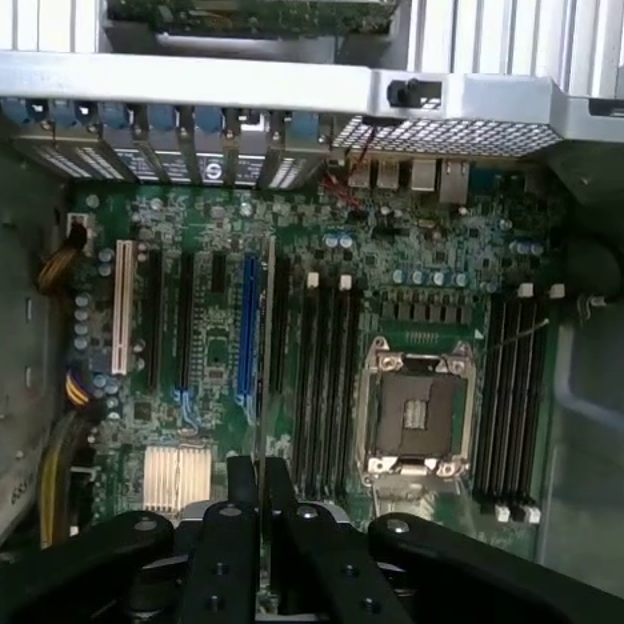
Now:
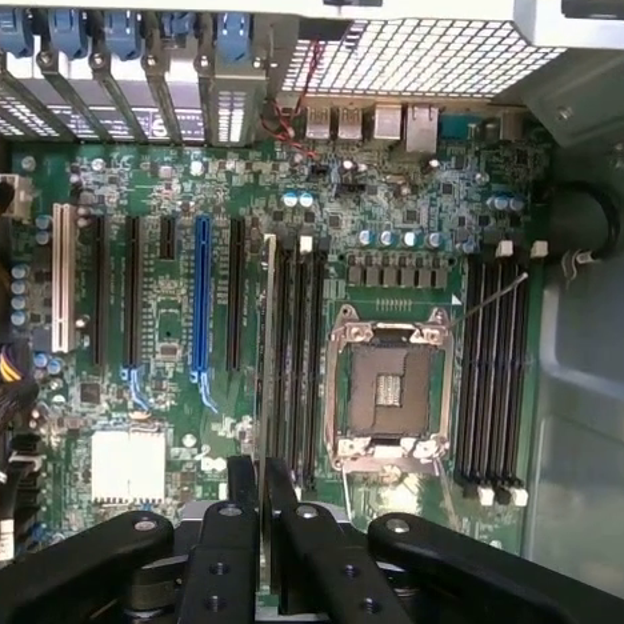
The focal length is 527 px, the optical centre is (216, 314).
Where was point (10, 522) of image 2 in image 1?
[75, 528]
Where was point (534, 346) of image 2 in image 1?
[549, 377]
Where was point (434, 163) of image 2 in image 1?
[462, 210]
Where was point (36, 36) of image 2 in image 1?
[131, 111]
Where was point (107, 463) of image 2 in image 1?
[157, 475]
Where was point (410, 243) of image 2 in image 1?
[438, 282]
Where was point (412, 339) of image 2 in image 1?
[438, 368]
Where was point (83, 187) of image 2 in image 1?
[142, 224]
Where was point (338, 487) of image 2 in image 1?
[366, 501]
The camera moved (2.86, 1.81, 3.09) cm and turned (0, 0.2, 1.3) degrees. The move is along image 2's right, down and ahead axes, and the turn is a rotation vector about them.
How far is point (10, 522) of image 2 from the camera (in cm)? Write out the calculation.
Same point in image 1: (75, 528)
Lens distortion: small
With the camera's turn undone = (75, 528) rotated by (0, -0.2, -1.3) degrees = (78, 531)
Shift in x = 78 - 10 = 68 px
Pixels from centre = 78 - 216 = -138 px
Depth = (focal length · move right - pixels from centre · move ahead) / shift = (527 · 2.86 - (-138) · 3.09) / 68 = (1507.22 - (-426.42)) / 68 = 1933.64 / 68 = 28.4 cm
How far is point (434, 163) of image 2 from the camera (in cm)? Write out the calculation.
Same point in image 1: (462, 210)
Lens distortion: small
With the camera's turn undone = (462, 210) rotated by (0, -0.2, -1.3) degrees = (457, 205)
Shift in y = 205 - 163 = 42 px
Pixels from centre = 205 - 314 = -109 px
Depth = (focal length · move down - pixels from centre · move ahead) / shift = (527 · 1.81 - (-109) · 3.09) / 42 = (953.87 - (-336.81)) / 42 = 1290.68 / 42 = 30.7 cm
